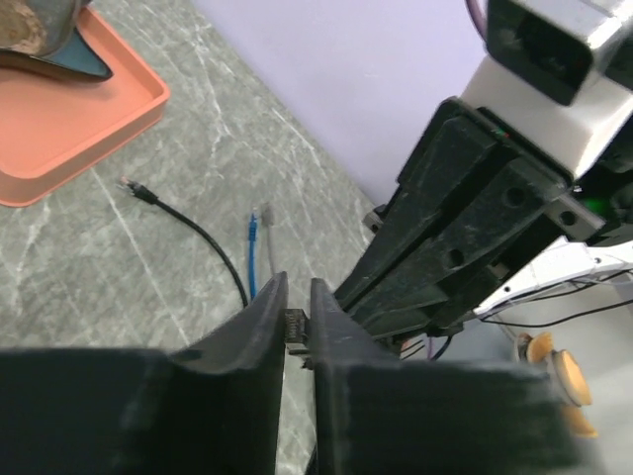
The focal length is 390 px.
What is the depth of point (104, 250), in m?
0.362
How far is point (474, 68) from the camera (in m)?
0.626
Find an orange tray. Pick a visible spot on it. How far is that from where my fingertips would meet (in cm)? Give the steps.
Where the fingertips would meet: at (299, 286), depth: about 14.9 cm
Orange tray: at (60, 126), depth: about 37.4 cm
Forward = object depth - fingertip depth = 37.4 - 14.9 = 22.5 cm
Right of the fingertips: about -24.3 cm
Down from the fingertips: about -12.9 cm
Distance = sqrt(forward^2 + right^2 + down^2) = sqrt(22.5^2 + (-24.3)^2 + (-12.9)^2) = 35.5 cm
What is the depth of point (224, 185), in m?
0.508
